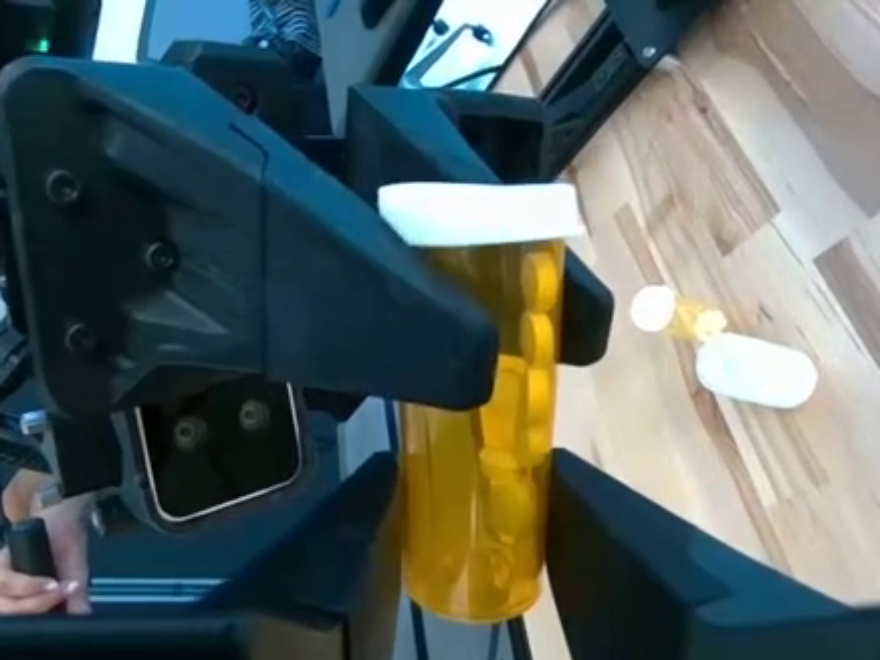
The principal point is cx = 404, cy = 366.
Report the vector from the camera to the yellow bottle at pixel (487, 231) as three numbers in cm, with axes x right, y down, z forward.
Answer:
(0.9, -1.7, 8.6)
